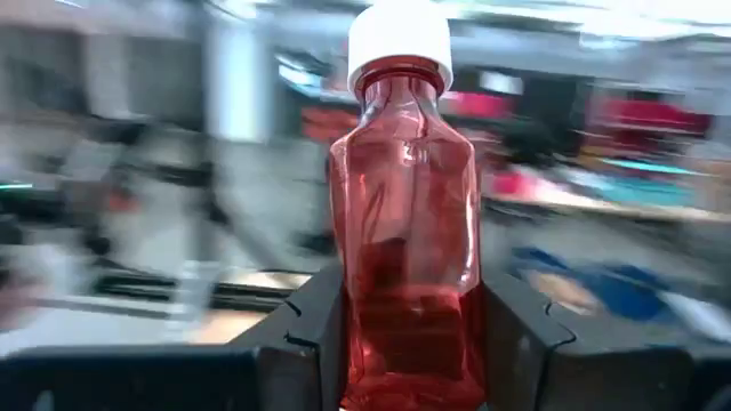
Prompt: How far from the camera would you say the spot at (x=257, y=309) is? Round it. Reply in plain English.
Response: Depth: 30 inches.

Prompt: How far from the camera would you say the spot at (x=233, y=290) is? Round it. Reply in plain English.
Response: Depth: 31 inches.

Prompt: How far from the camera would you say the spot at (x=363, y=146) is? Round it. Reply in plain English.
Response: Depth: 3 inches.

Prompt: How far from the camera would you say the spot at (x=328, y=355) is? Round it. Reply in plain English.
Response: Depth: 3 inches.

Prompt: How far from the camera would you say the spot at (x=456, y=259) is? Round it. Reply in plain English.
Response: Depth: 3 inches.

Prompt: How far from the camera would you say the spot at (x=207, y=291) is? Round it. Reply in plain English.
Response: Depth: 30 inches.

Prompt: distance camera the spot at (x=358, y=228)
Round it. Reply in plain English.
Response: It's about 3 inches away.

